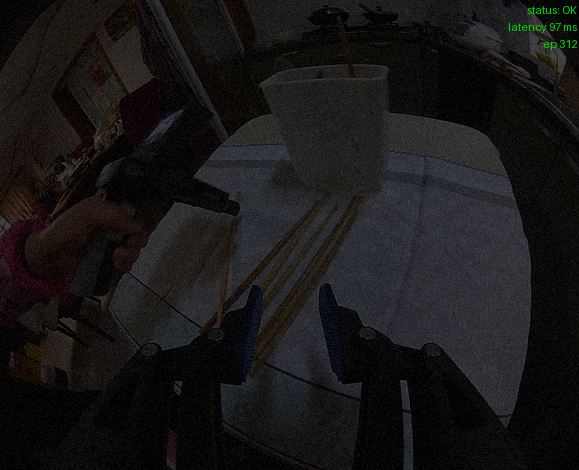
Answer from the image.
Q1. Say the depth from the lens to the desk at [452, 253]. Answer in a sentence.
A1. The camera is separated from the desk at [452, 253] by 20.2 cm.

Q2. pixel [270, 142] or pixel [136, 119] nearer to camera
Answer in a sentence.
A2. Between pixel [270, 142] and pixel [136, 119], the lens is nearest to pixel [270, 142].

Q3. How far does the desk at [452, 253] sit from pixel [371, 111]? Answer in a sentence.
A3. The estimated distance from the desk at [452, 253] to pixel [371, 111] is 17.8 cm.

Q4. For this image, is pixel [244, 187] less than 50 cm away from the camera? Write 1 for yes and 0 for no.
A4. 1

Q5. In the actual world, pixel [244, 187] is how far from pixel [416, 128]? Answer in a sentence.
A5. The distance from pixel [244, 187] to pixel [416, 128] is 34.5 cm.

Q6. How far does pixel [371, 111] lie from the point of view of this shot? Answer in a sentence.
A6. The range from the camera to pixel [371, 111] is 18.5 cm.

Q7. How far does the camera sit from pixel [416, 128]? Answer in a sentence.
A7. Looking through the camera, pixel [416, 128] is about 33.8 cm away.

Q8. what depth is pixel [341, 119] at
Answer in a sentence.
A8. In camera coordinates, pixel [341, 119] has a depth of 21.0 cm.

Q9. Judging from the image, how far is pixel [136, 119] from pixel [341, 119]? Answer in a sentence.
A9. Pixel [136, 119] and pixel [341, 119] are 105.3 cm apart.

